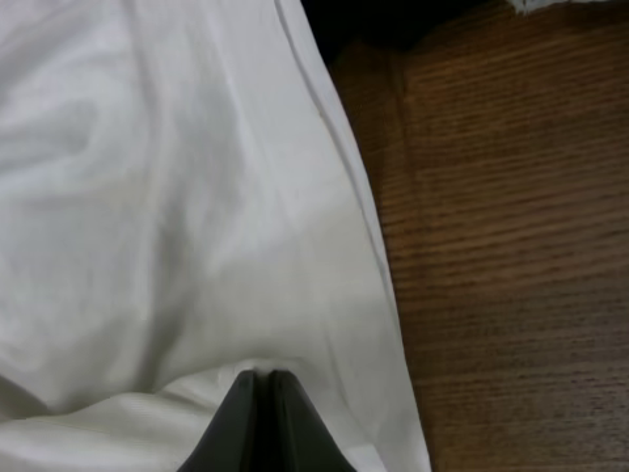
lens-to-spot at (405, 391) distance: 0.15 meters.
the spot at (125, 273) range from camera: 0.16 meters.
the spot at (21, 320) z distance from camera: 0.16 meters.
3D dist the spot at (405, 391) to the spot at (385, 264): 0.04 meters.
depth reading for the spot at (392, 373): 0.15 meters.
estimated depth of the spot at (522, 274): 0.15 meters.
the spot at (385, 264) z-depth: 0.15 meters.
